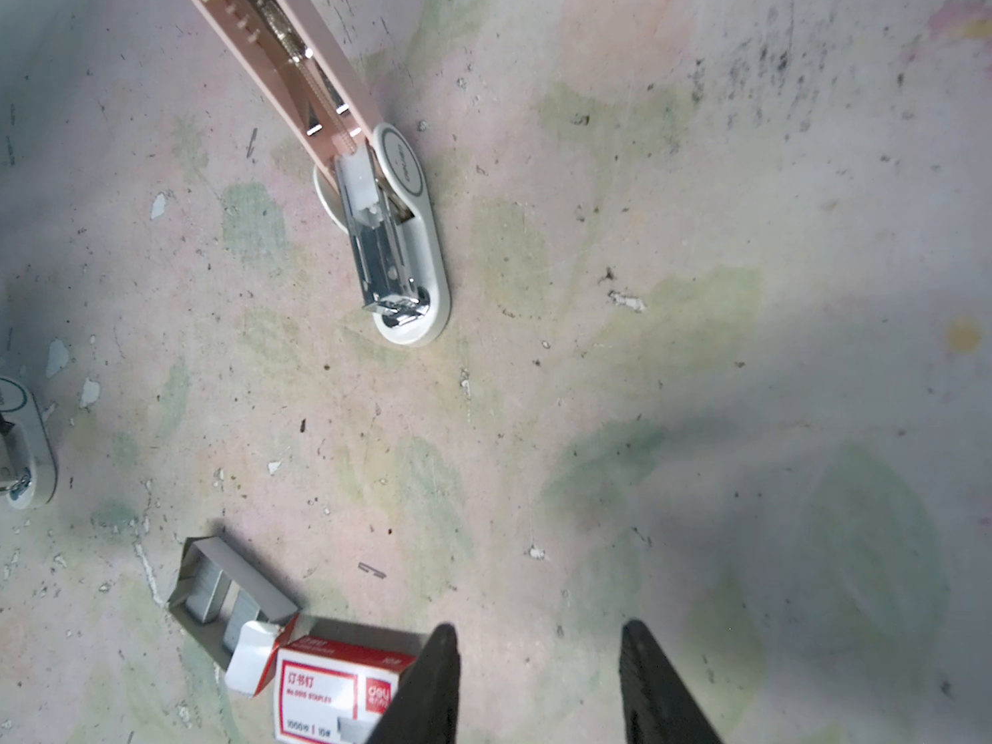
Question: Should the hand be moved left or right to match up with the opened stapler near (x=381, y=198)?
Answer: Left.

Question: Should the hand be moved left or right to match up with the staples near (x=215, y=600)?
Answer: Left.

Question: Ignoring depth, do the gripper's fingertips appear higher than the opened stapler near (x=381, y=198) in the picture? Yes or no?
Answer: No.

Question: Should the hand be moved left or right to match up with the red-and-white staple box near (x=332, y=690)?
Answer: Left.

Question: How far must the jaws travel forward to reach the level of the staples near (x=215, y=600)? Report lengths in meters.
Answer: Approximately 0.066 meters.

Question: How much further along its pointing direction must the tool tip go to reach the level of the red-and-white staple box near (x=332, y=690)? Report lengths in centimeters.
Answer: Approximately 3.1 centimeters.

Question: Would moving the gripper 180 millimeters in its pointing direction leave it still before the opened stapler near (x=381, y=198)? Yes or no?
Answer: No.

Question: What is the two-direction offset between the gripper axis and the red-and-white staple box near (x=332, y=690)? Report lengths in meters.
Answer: Left: 0.065 meters and down: 0.063 meters.

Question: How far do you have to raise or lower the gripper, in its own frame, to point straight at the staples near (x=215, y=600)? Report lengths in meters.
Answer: Down: 0.066 meters.

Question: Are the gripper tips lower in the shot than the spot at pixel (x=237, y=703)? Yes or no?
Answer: No.

